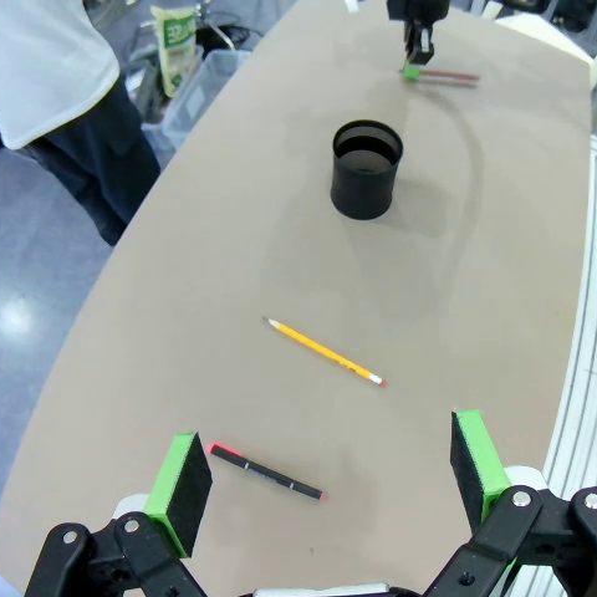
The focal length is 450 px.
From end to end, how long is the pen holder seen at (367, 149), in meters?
0.125

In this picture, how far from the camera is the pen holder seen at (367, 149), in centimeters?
54.6

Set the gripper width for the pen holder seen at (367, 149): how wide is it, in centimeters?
7.2

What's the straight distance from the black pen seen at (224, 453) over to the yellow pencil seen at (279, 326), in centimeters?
15.7

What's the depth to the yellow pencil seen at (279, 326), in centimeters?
52.1

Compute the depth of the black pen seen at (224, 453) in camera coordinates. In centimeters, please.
46.4

